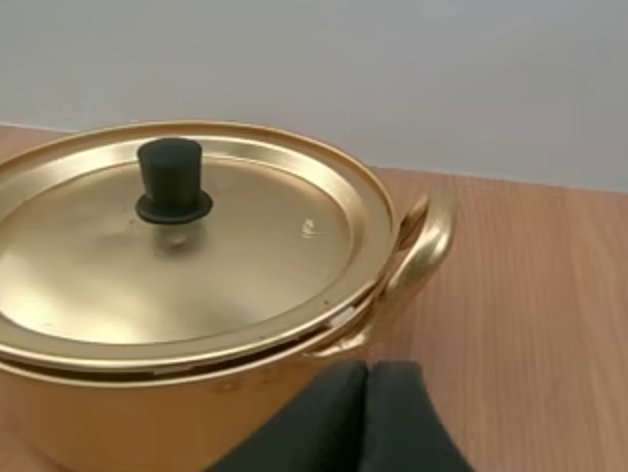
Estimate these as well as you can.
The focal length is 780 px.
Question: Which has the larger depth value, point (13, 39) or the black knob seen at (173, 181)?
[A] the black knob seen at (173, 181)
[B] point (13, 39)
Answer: B

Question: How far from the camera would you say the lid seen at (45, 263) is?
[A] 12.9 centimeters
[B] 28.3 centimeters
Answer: B

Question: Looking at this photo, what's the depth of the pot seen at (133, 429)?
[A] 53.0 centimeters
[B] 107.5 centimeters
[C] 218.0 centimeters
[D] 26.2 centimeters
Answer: D

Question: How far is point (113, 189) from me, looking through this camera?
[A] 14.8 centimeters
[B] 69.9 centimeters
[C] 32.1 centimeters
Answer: C

